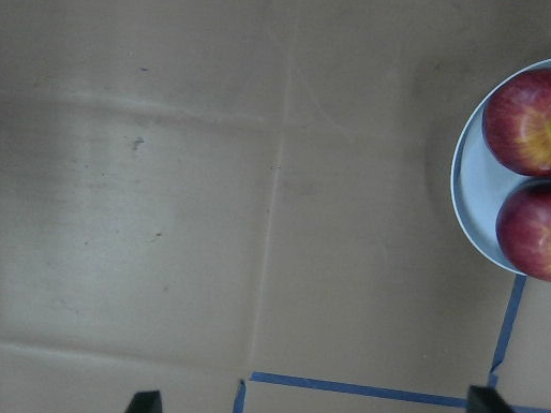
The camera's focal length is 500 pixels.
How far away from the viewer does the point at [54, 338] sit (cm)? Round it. ~47 cm.
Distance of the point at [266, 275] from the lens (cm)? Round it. ~45 cm.
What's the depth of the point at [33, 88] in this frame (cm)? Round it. ~42 cm.
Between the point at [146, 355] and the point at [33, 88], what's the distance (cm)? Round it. ~26 cm.
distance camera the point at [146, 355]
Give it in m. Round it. ~0.47 m.
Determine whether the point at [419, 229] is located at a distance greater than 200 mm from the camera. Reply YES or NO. YES.
